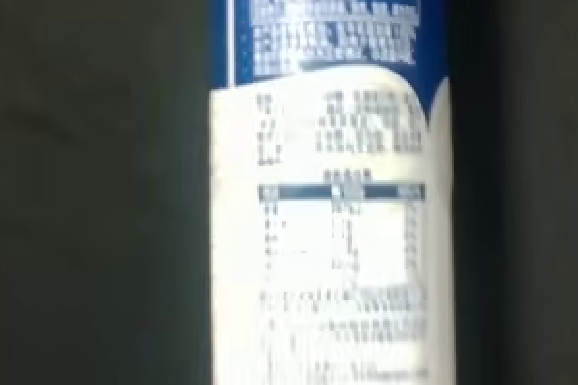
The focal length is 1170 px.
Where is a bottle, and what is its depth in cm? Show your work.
Position in the image: (335, 277)
Endpoints: (210, 198), (452, 194)
Apparent size = √((452 − 210)² + (198 − 194)²) = 242 px
Actual size ≈ 4.8 cm
Distance = focal length × actual size ÷ apparent size = 1170 × 4.8 ÷ 242 = 23.2 cm
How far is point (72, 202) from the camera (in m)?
0.273
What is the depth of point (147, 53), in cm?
27.1
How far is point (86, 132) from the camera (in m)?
0.272
